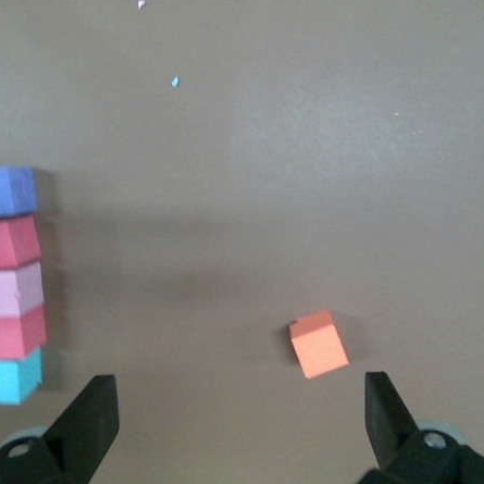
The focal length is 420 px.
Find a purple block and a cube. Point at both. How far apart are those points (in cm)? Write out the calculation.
Purple block: at (2, 293), depth ~ 53.9 cm
Cube: at (317, 343), depth ~ 55.7 cm
Gap across the image ~ 41.3 cm
Depth gap = 55.7 - 53.9 = 1.8 cm
Distance = sqrt(gap across the image**2 + depth gap**2) = sqrt(41.3**2 + 1.8**2) = 41.3 cm
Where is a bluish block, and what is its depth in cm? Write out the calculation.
Pixel: (0, 381)
Edges: (5, 360), (9, 404)
Apparent size = sqrt((9 - 5)**2 + (404 - 360)**2) = 44 px
Actual size ~ 6.1 cm
Distance = focal length * actual size / apparent size = 420 * 6.1 / 44 = 58.2 cm
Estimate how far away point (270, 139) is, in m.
0.58
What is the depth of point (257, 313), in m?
0.61
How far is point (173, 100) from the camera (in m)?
0.57
